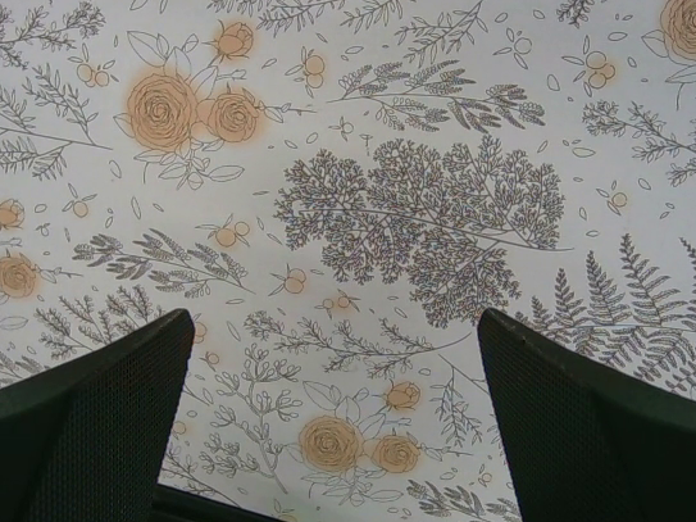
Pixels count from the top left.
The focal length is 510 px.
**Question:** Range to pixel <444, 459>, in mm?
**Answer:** It's about 309 mm away.

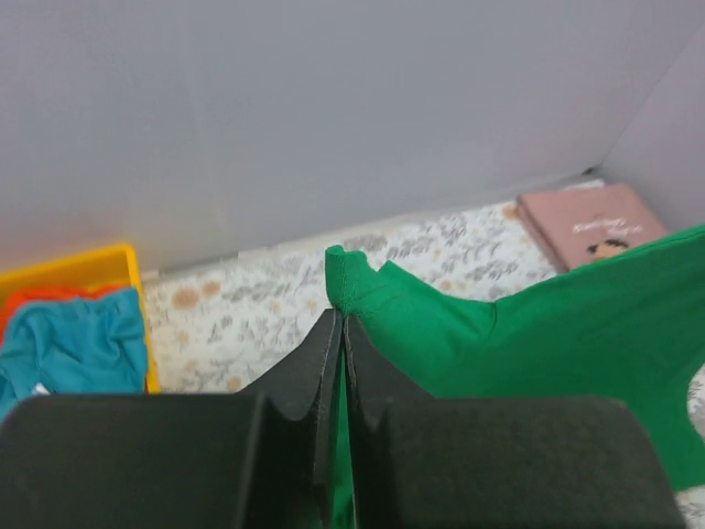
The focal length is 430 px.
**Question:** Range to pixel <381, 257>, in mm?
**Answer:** It's about 741 mm away.

